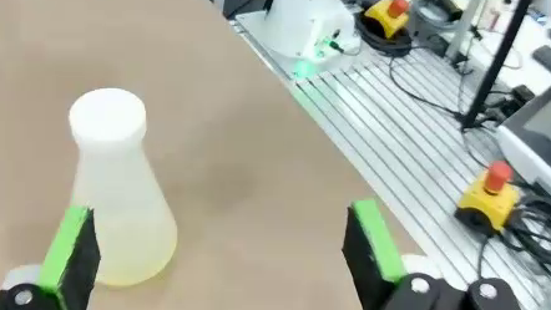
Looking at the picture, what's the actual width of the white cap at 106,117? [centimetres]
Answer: Something like 5.1 cm.
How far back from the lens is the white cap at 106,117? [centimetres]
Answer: I'd estimate 29.3 cm.
